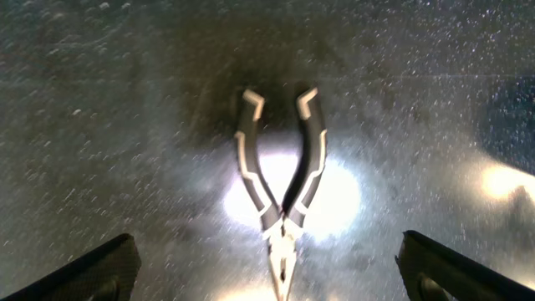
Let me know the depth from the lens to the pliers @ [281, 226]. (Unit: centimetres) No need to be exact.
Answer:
19
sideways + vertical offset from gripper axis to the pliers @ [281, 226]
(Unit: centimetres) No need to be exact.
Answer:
right: 1, down: 6
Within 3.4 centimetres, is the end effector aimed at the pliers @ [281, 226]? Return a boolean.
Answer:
False
